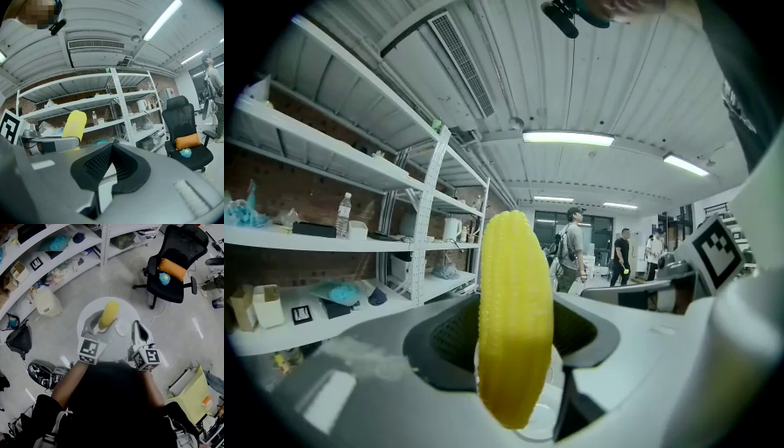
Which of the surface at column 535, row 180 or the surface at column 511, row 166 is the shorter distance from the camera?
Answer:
the surface at column 511, row 166
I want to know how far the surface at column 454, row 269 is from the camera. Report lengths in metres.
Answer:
1.38 metres
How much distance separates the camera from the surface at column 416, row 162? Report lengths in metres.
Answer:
1.24 metres
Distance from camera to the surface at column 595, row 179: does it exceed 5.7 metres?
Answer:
no
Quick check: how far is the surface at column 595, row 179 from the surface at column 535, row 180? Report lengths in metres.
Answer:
1.52 metres
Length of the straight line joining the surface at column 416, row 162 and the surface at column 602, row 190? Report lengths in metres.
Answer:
4.07 metres
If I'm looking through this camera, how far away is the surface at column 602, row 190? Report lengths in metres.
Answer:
3.08 metres
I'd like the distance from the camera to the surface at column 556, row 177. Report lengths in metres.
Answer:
3.10 metres
